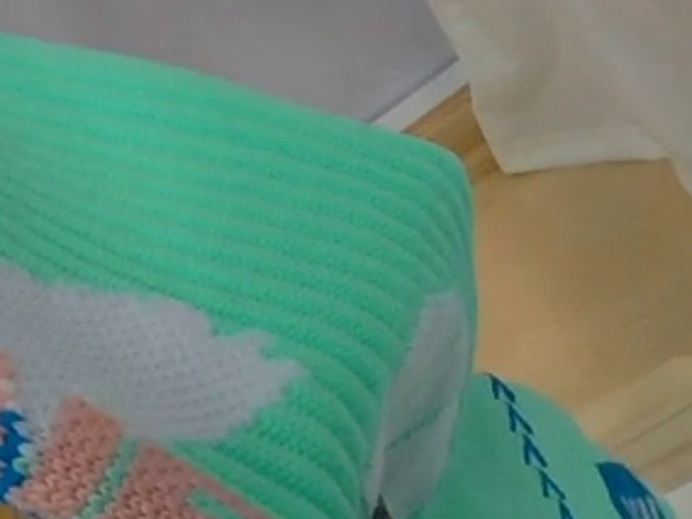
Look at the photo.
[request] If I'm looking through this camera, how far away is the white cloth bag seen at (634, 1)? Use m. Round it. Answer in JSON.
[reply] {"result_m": 0.39}
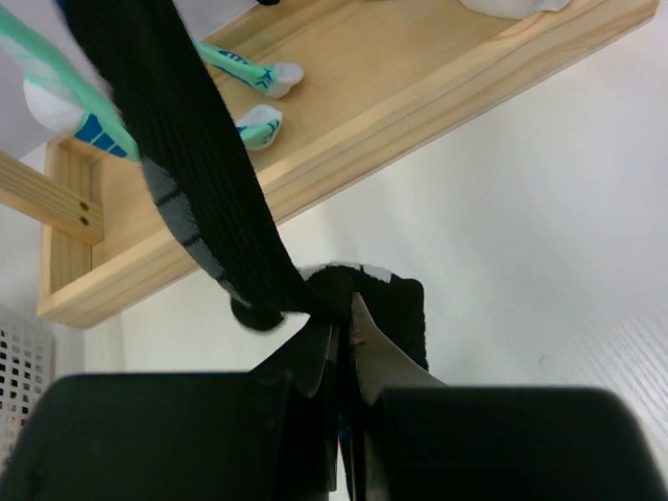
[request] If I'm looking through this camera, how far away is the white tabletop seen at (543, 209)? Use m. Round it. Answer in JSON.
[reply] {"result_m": 0.28}
